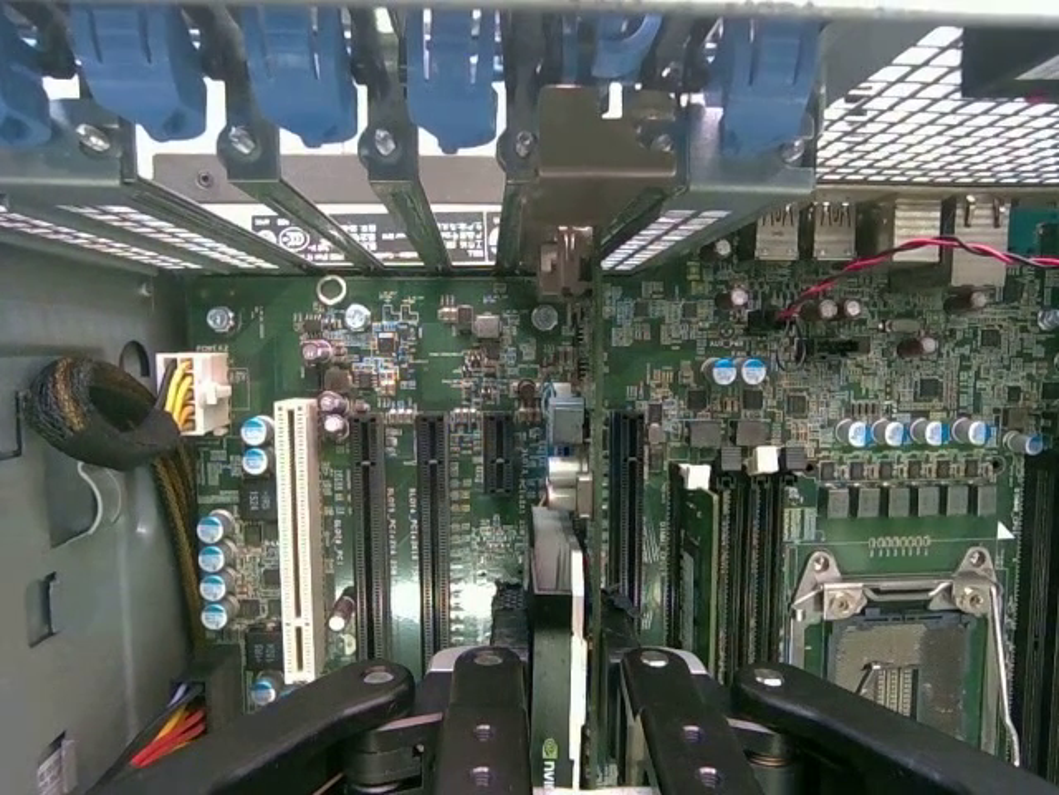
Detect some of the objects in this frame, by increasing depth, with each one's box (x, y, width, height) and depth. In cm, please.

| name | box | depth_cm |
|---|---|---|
| blue plastic clip | [238, 7, 119, 140] | 7.8 |
| blue plastic clip | [69, 3, 138, 138] | 7.9 |
| blue plastic clip | [715, 18, 106, 139] | 8.3 |
| blue plastic clip | [405, 10, 93, 144] | 8.3 |
| blue plastic clip | [592, 13, 70, 68] | 8.5 |
| white power connector | [156, 353, 76, 83] | 18.5 |
| red and black wire | [778, 235, 281, 86] | 18.6 |
| white PCI slot | [273, 399, 53, 285] | 19.2 |
| blue silver capacitor | [240, 416, 35, 31] | 19.7 |
| blue silver capacitor | [195, 508, 40, 37] | 19.9 |
| blue silver capacitor | [199, 568, 36, 33] | 19.9 |
| blue silver capacitor | [200, 596, 38, 35] | 20.0 |
| black PCIe slot | [482, 412, 34, 83] | 20.7 |
| black PCIe slot | [415, 414, 35, 257] | 20.7 |
| black PCIe slot | [349, 416, 42, 242] | 20.8 |
| black PCIe slot | [609, 411, 36, 197] | 20.8 |
| green computer motherboard | [189, 255, 870, 497] | 21.6 |
| black PCIe slot | [1013, 452, 46, 331] | 22.4 |

